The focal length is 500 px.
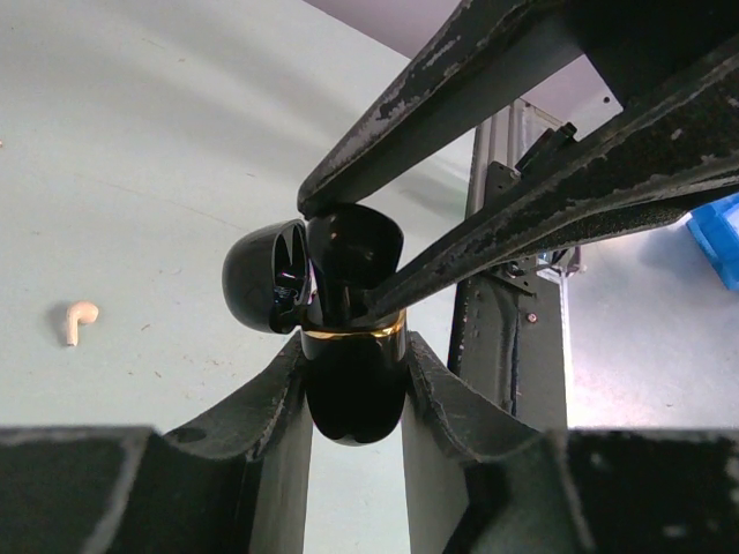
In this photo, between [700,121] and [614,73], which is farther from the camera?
[614,73]

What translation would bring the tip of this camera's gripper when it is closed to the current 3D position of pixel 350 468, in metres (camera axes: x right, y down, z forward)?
(-0.011, 0.120, 0.213)

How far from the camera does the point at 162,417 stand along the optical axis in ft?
1.07

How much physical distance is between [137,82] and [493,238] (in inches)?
20.01

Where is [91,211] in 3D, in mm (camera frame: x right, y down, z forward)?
(-219, -52, 389)

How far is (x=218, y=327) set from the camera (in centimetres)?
38.0

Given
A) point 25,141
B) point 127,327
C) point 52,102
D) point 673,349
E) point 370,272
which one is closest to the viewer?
point 370,272

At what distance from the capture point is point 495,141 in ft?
2.29

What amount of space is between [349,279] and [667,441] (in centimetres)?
6.7

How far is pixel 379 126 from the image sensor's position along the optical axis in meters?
0.08

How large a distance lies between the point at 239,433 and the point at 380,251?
0.04 metres

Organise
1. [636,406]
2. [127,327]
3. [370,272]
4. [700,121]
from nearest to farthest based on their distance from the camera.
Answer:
[700,121] < [370,272] < [127,327] < [636,406]

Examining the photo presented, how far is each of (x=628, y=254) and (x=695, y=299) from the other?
0.12 meters

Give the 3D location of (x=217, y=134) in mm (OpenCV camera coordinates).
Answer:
(-151, -141, 490)

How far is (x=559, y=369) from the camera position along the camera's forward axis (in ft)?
1.64

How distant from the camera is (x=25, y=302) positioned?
1.088 feet

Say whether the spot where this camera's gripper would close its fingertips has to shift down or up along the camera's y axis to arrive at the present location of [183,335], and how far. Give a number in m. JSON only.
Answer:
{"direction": "down", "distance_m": 0.024}

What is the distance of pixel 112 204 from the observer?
1.312 ft

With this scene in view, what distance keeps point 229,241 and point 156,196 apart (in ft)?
0.24

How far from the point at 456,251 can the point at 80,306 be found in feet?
1.09

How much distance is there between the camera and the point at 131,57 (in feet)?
1.64

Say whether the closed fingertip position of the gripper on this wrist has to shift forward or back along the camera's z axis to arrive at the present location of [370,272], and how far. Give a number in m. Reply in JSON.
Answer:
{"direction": "back", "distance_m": 0.055}

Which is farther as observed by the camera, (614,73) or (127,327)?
(127,327)

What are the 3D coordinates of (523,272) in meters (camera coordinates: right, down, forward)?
(0.170, -0.004, 0.551)

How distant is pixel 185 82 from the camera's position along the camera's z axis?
0.51 meters

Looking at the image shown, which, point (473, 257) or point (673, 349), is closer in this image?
point (473, 257)

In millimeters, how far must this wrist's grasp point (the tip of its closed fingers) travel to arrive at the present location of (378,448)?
256
